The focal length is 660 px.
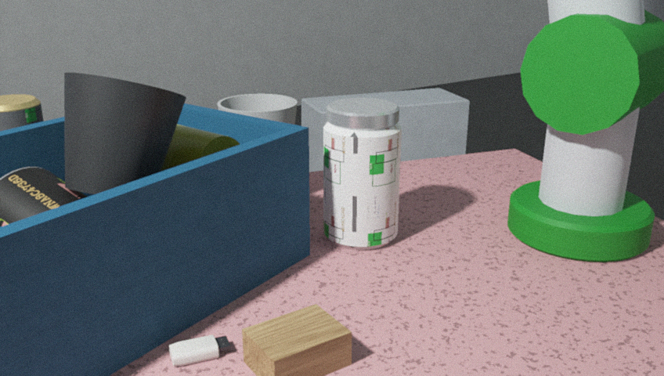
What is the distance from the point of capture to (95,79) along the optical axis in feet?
1.47

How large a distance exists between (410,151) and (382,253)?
1.26 m

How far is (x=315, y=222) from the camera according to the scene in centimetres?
67.5

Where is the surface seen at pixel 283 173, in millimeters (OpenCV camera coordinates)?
(-40, -12, 546)

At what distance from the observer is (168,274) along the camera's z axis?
1.518 ft

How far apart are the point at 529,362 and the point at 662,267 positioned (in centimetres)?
21.0

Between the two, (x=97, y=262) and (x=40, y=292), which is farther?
(x=97, y=262)

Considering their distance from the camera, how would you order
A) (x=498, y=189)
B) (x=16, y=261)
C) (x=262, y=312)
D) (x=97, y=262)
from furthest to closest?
(x=498, y=189) → (x=262, y=312) → (x=97, y=262) → (x=16, y=261)

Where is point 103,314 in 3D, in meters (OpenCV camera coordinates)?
(-0.145, 0.081, 0.423)

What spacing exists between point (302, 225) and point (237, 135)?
101mm

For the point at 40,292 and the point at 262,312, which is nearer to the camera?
the point at 40,292

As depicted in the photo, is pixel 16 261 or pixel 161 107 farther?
pixel 161 107

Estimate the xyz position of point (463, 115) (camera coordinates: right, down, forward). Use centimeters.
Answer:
(37.1, -20.4, 186.7)

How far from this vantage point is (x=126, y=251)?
1.402ft

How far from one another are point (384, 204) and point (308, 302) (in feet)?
0.41

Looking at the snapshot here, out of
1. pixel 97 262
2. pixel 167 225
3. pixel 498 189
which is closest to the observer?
pixel 97 262

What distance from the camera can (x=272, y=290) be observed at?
0.55m

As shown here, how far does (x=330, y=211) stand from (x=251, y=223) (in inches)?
4.19

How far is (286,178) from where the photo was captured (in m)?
0.55

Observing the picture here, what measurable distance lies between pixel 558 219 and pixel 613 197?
5.5 centimetres

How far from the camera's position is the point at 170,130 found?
19.08 inches

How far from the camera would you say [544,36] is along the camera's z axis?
0.56 metres

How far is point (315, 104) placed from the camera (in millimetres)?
1799
